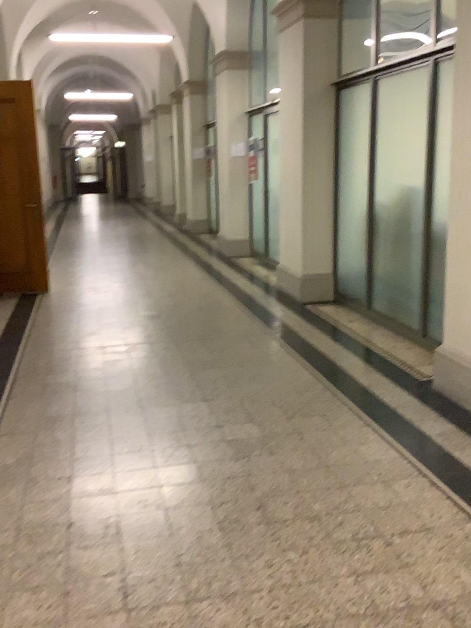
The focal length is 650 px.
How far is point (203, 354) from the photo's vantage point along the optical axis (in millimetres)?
4882

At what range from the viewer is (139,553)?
2.52m

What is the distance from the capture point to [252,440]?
11.5 ft

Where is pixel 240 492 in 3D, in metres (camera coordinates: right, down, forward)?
(0.02, 0.80, 2.98)

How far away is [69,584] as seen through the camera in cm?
235

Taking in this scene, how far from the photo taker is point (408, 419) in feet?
12.2

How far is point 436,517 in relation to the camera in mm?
2755

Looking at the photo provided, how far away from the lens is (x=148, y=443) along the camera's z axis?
346 cm

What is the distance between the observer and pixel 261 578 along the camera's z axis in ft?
7.79

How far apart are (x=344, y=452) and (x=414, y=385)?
3.69 feet

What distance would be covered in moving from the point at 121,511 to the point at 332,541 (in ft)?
2.93

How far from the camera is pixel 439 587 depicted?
2.31 m

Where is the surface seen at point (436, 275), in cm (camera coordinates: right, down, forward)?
(125, -24, 409)

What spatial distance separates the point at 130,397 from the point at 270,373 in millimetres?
1014

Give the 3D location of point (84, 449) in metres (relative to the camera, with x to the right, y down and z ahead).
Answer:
(-0.78, 0.70, 3.39)
